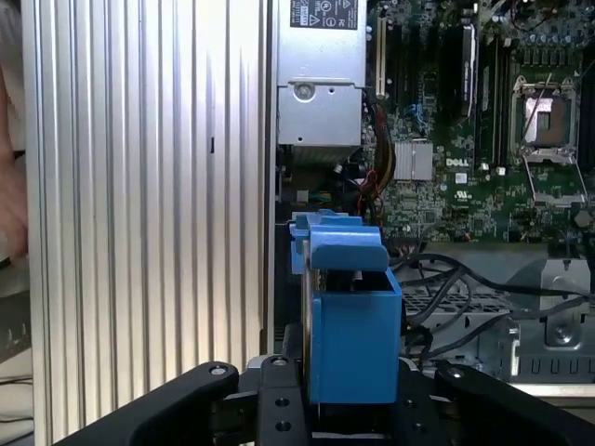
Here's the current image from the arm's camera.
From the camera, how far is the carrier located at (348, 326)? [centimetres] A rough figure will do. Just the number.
9
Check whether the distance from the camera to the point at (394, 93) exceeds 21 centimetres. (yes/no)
Yes
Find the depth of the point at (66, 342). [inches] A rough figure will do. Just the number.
17
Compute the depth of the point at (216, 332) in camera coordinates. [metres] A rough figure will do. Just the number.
0.44
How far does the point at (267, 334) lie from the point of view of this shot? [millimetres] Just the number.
284
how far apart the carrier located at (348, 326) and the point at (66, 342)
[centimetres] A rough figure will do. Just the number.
46
